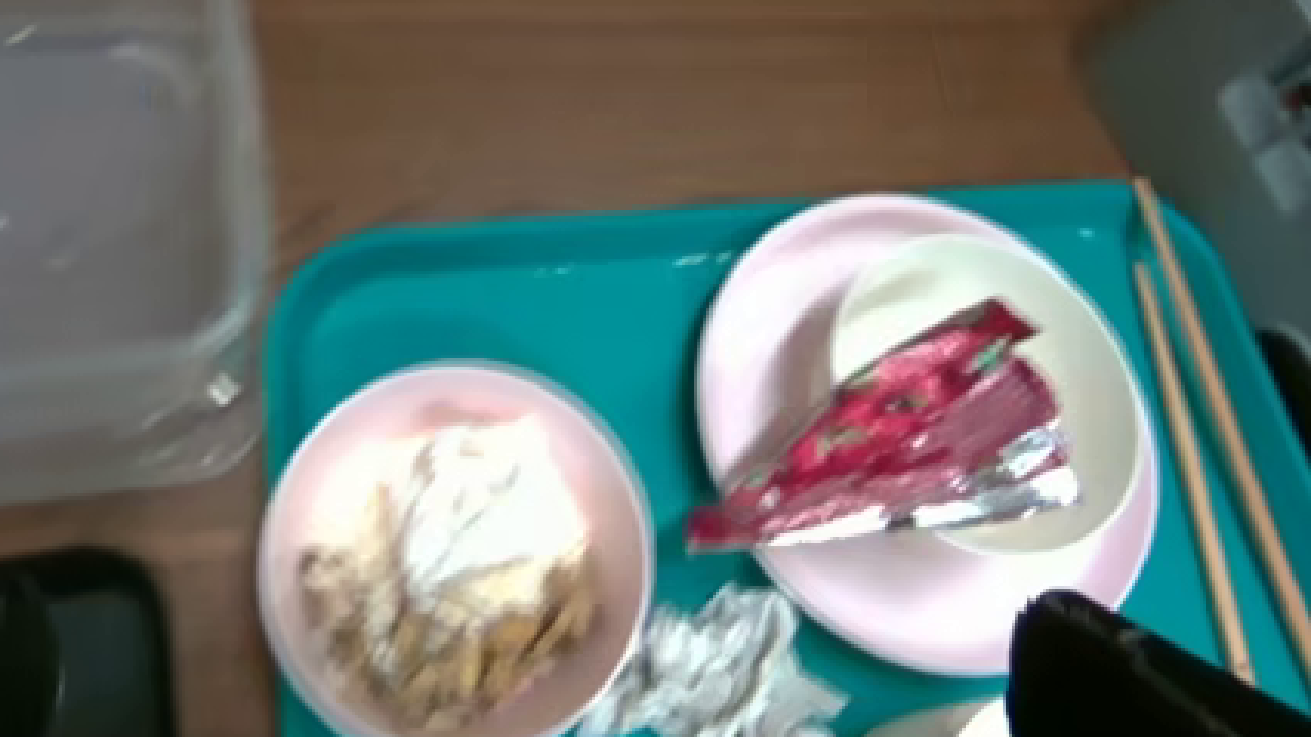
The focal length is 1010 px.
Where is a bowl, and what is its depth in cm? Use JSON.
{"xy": [448, 393], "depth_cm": 33.8}
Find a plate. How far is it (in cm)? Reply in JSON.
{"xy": [920, 599], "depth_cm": 36.9}
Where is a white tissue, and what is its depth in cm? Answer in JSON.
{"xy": [707, 686], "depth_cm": 32.5}
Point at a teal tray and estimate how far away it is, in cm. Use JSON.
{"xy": [566, 297], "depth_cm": 39.9}
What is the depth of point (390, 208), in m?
0.404
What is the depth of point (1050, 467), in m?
0.333
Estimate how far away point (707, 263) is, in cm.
41.6
